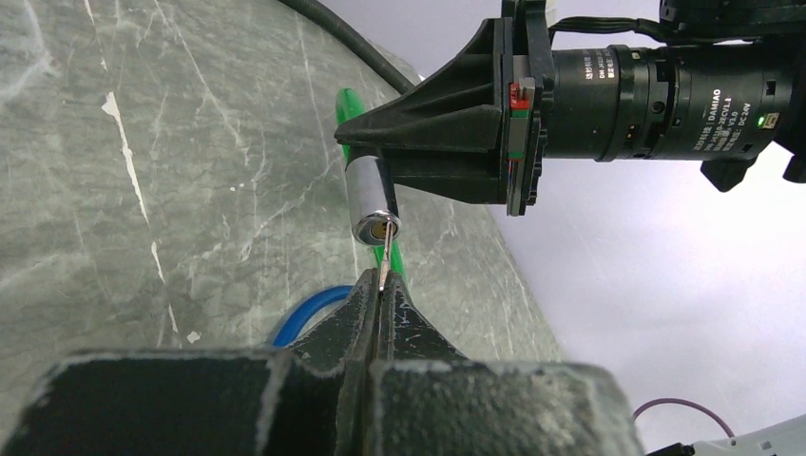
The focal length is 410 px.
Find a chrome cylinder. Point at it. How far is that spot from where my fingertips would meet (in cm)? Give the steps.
Where the fingertips would meet: at (385, 278), depth: about 14.9 cm
Chrome cylinder: at (371, 187), depth: about 18.2 cm
Ahead = object depth - fingertip depth = 18.2 - 14.9 = 3.3 cm
Right of the fingertips: about -0.8 cm
Down from the fingertips: about -3.6 cm
Straight-line distance = sqrt(ahead^2 + right^2 + down^2) = sqrt(3.3^2 + (-0.8)^2 + (-3.6)^2) = 4.9 cm
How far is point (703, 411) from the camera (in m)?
0.622
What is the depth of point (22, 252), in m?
0.194
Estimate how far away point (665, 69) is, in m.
0.192
